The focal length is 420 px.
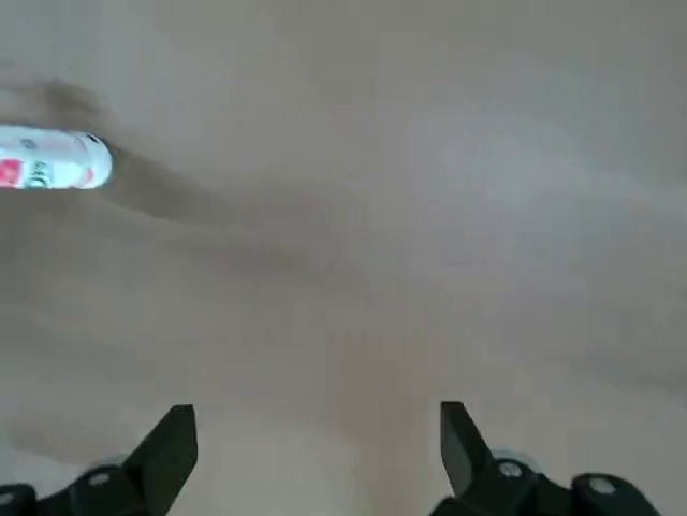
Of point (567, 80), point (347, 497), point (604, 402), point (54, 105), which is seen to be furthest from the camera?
point (347, 497)

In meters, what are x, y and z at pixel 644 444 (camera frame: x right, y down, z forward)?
(0.390, 0.240, 0.537)

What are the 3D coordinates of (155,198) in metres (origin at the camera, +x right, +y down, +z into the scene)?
(-0.234, -0.076, 0.510)

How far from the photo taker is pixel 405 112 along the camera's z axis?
0.472 m

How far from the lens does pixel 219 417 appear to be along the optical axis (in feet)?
1.860

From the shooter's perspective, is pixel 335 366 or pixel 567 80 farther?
pixel 335 366

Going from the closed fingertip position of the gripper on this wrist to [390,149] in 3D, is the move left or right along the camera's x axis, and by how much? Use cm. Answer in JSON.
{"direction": "right", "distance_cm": 6.1}

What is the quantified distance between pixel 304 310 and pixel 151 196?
23.5cm

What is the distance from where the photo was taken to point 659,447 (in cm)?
53.7

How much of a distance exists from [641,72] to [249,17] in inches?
17.11

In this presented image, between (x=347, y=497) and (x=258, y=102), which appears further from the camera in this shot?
(x=347, y=497)

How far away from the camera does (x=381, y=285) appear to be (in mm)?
515

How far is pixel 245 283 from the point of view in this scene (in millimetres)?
525

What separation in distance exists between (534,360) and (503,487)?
48.6 cm

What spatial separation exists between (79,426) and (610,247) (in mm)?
740

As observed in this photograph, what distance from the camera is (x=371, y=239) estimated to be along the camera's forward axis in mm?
504

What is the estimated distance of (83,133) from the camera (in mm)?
476

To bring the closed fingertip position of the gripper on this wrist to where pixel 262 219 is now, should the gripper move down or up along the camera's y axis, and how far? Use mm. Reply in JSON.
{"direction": "up", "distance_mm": 103}

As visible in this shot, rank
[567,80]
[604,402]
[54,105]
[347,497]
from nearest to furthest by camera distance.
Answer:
[567,80]
[54,105]
[604,402]
[347,497]

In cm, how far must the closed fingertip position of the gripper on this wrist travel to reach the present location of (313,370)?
40.0

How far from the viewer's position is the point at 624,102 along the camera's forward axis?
456 mm

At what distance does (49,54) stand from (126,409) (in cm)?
45.8

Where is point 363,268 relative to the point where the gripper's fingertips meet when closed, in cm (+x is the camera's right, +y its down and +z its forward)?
(3.1, -4.4, 35.7)

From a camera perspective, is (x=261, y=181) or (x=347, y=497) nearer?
(x=261, y=181)

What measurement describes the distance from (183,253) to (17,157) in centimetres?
19.5

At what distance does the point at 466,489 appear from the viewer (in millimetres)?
98

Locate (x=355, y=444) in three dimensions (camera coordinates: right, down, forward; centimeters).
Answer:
(1.5, 25.1, 56.3)
